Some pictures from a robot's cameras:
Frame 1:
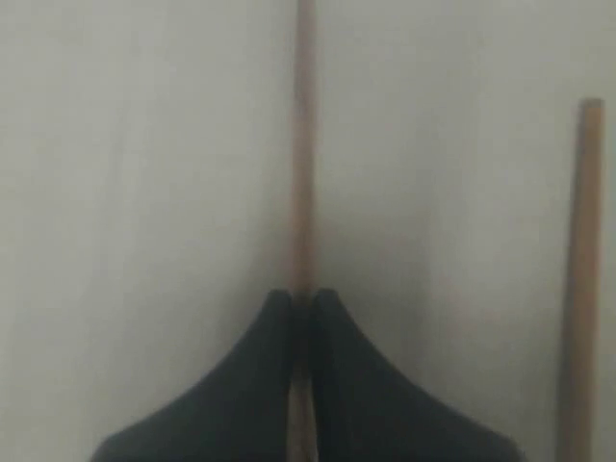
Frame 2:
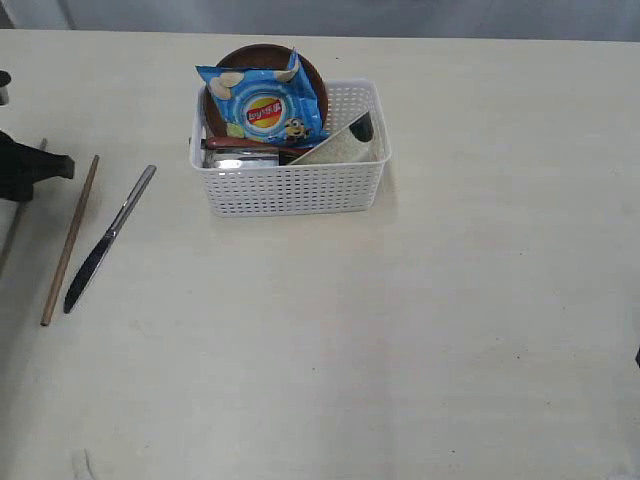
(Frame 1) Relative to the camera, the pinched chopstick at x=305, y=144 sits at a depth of 5 inches.
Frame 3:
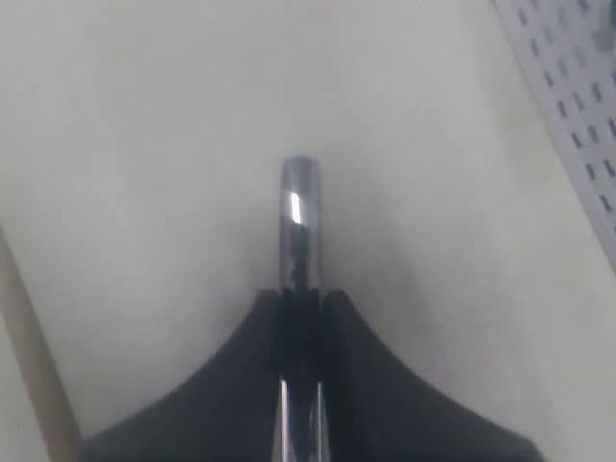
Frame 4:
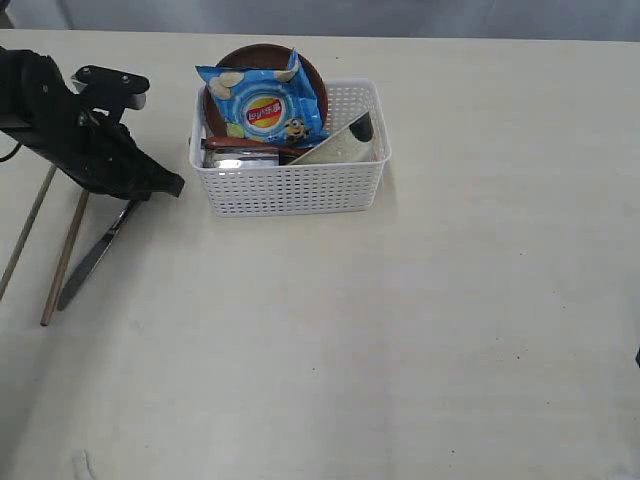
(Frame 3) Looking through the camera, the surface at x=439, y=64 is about 5 inches away.
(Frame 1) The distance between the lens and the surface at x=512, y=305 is 5 inches.
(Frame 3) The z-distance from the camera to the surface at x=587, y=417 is 5 inches.
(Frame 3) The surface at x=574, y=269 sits 5 inches from the camera.
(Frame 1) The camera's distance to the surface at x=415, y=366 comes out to 5 inches.
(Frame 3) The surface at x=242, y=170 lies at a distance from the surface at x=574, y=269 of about 4 inches.
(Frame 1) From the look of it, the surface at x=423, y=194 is 5 inches from the camera.
